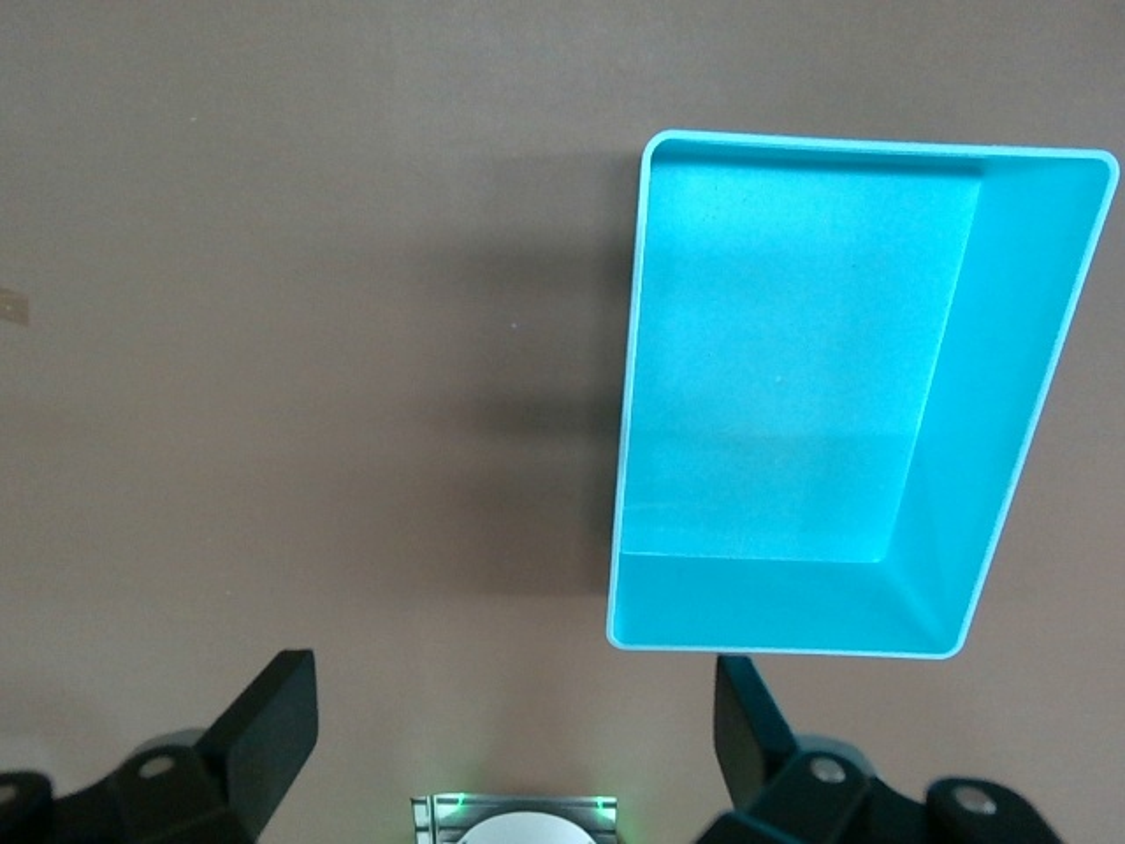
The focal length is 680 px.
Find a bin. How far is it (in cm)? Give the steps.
Pixel: (1002, 405)
Endpoints: (625, 383), (1040, 412)
Span in the image = √((1040 − 625)² + (412 − 383)²) = 416 px
True span ≈ 25.4 cm
Depth = focal length × true span / span in the image = 680 × 25.4 / 416 = 41.5 cm
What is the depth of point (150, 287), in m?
0.461
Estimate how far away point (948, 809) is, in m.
0.095
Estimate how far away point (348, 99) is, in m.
0.417
